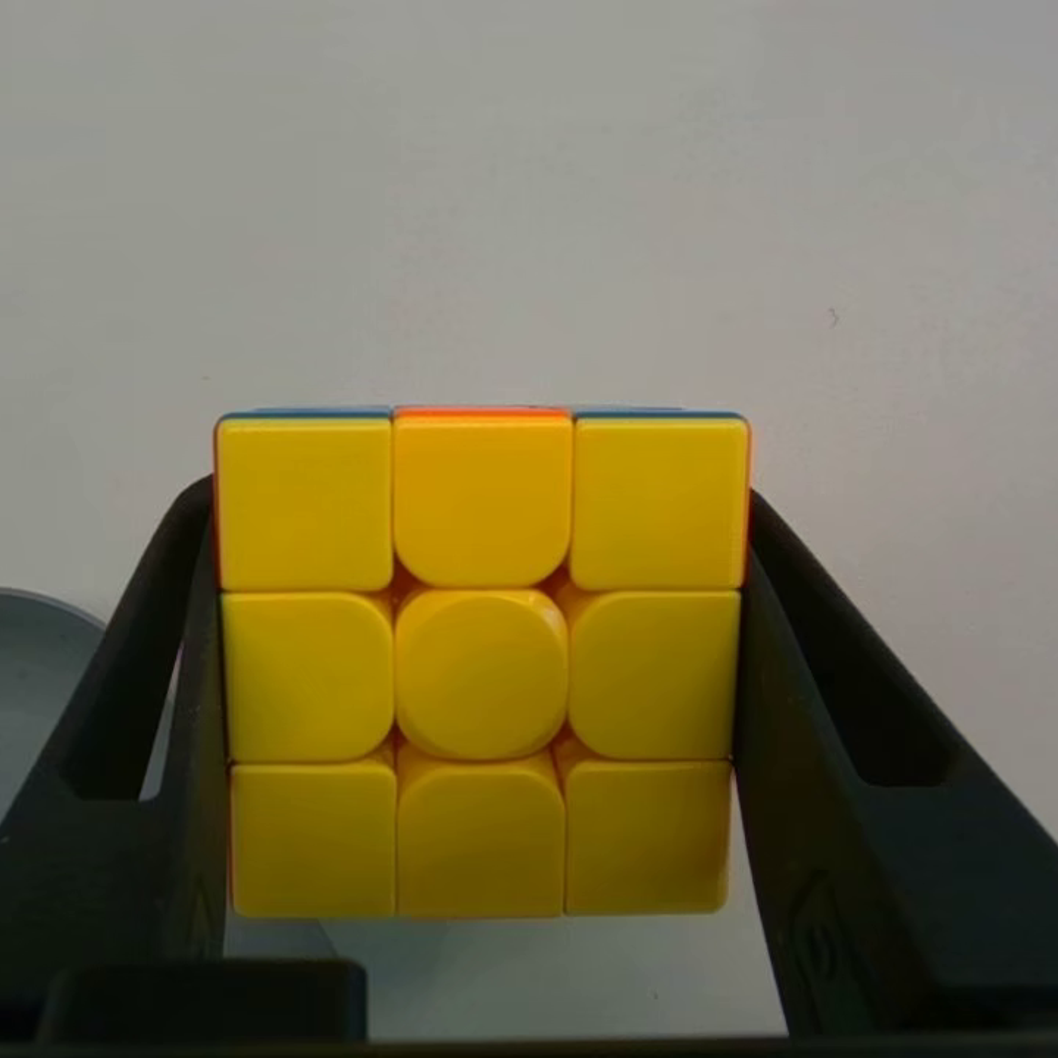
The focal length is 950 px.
What's the cube at (x=482, y=810)'s width, in m? Just the number.
Answer:
0.020
Give me the range from the camera to the cube at (x=482, y=810). (Unit: m) Just the number.
Answer:
0.114
